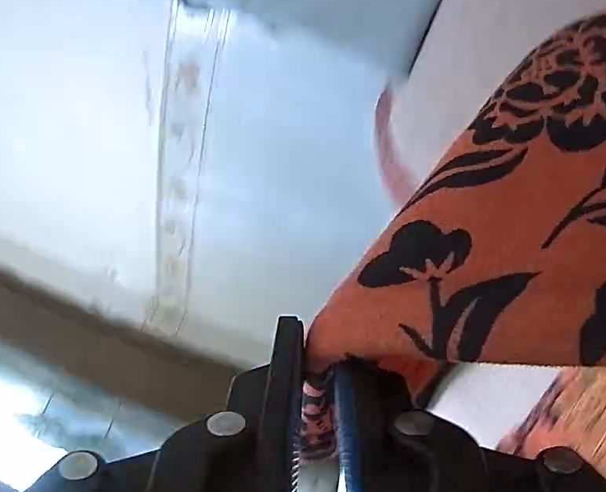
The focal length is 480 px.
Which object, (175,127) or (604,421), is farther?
(175,127)

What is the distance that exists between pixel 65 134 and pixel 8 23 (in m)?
0.278

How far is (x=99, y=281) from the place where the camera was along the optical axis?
4.251 feet

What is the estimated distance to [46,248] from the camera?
48.62 inches

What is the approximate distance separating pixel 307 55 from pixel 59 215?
780mm

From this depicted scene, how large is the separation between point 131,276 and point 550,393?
3.638 ft

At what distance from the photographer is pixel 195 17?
2.333 ft

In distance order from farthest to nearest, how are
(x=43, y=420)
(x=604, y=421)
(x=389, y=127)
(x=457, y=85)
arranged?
1. (x=43, y=420)
2. (x=389, y=127)
3. (x=457, y=85)
4. (x=604, y=421)

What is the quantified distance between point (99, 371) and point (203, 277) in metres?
0.440

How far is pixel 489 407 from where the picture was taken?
0.442 meters

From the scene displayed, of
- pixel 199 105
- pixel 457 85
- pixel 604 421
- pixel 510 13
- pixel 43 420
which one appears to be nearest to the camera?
pixel 604 421

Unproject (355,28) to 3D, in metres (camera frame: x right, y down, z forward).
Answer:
(0.062, -0.253, 0.526)

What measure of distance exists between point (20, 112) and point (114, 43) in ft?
1.075

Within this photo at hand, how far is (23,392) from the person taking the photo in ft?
3.940

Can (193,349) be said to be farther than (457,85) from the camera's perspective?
Yes

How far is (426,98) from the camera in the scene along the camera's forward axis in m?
0.471

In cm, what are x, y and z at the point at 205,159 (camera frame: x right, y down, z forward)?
(-19.0, -16.6, 92.2)

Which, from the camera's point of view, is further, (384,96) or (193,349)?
(193,349)

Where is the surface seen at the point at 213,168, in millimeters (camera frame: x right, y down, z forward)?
(-176, -150, 936)

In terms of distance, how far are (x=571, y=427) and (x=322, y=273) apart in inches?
32.20

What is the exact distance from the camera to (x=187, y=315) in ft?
4.335

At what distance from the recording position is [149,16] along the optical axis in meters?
0.725

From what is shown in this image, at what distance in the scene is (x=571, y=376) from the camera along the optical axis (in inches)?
13.13
